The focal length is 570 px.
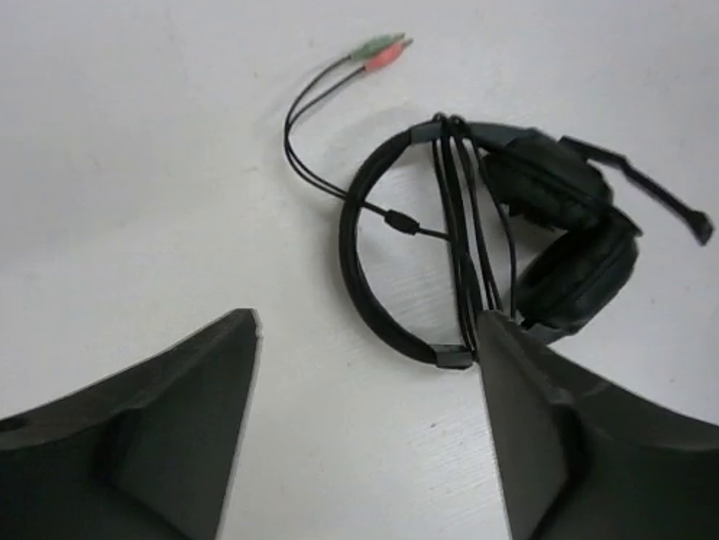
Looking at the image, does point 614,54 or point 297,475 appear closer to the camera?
point 297,475

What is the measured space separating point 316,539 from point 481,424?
137 millimetres

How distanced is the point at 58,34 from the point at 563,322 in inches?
14.66

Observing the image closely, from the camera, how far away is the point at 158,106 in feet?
1.239

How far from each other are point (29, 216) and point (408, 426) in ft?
0.923

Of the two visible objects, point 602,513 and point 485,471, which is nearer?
point 602,513

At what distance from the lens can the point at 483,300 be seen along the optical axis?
0.402m

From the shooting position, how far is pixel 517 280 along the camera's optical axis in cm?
37.4

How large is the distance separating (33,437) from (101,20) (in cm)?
37.6

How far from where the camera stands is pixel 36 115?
36.7 cm

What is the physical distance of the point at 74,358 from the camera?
1.203 ft

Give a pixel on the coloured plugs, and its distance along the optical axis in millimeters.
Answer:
[382,47], 399 millimeters

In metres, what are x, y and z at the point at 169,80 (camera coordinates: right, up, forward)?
(-0.125, 0.125, 0.379)

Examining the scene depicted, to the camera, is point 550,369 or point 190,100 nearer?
point 550,369

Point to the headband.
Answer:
(347, 254)

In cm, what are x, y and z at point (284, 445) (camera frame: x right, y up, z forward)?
(-5.0, -11.7, 38.3)

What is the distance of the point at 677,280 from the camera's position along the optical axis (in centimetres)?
42.9

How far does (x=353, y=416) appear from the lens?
391 millimetres

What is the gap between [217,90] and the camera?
38.3cm
